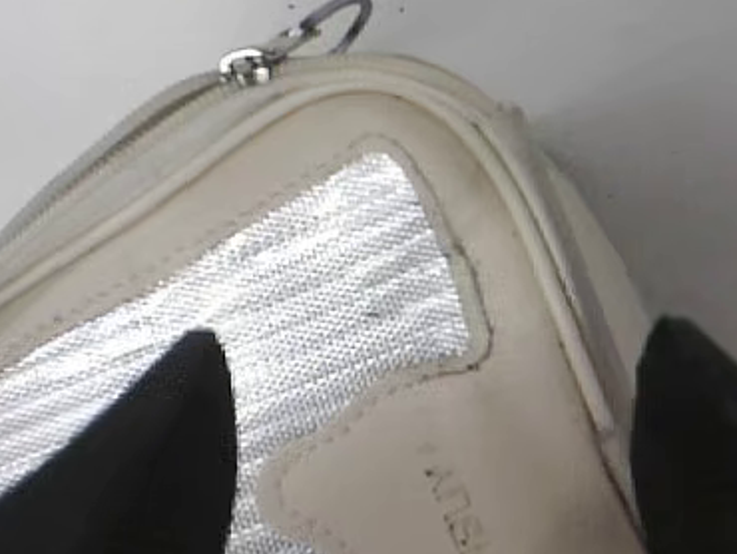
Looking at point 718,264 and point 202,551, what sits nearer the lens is point 202,551.
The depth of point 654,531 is 114 mm.
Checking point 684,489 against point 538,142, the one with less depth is point 684,489.
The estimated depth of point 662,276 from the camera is 288 mm.
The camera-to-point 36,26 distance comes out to 356 mm.
